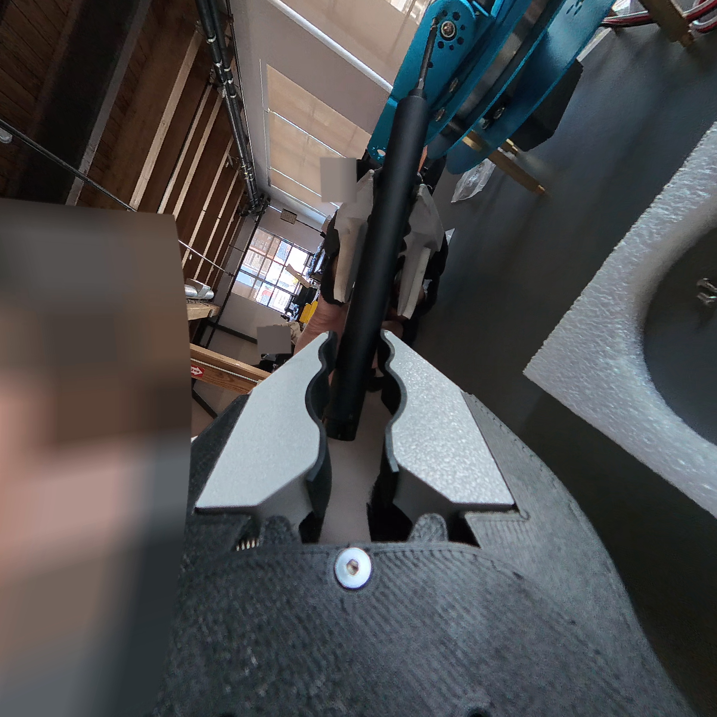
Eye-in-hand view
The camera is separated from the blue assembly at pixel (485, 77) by five inches.
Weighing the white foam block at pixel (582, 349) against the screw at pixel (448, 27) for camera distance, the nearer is the white foam block.
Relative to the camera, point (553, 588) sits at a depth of two inches.
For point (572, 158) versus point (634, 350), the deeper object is point (572, 158).
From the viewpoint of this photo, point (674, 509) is three inches away.
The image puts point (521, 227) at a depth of seven inches.
